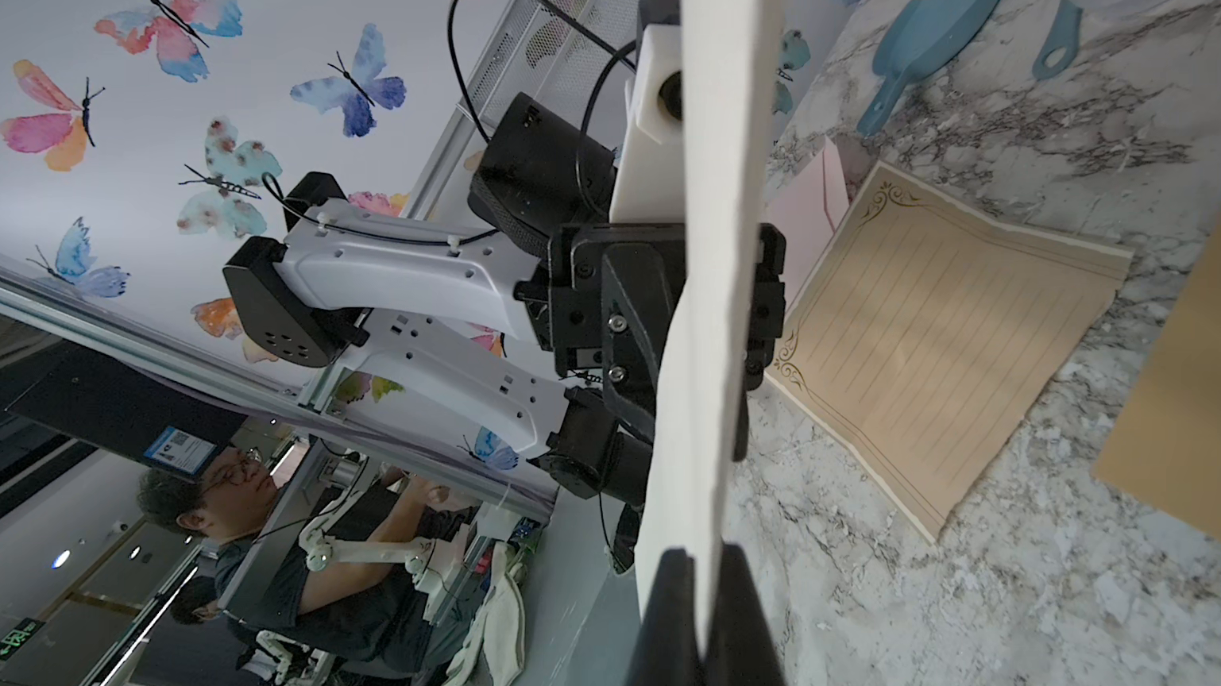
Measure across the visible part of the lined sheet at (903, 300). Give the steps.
Physical size ~ 16.9 cm
Opposite edges: (830, 245), (1034, 398)
Size in the image = sqrt((1034 - 830)**2 + (398 - 245)**2) = 255 px
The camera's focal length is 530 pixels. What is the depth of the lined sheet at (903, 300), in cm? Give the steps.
Distance = focal length * physical size / size in the image = 530 * 16.9 / 255 = 35.1 cm
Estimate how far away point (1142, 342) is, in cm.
26.2
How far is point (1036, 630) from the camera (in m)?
0.244
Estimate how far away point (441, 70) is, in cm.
74.6
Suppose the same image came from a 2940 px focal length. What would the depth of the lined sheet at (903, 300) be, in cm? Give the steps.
Distance = focal length * physical size / size in the image = 2940 * 16.9 / 255 = 194.8 cm
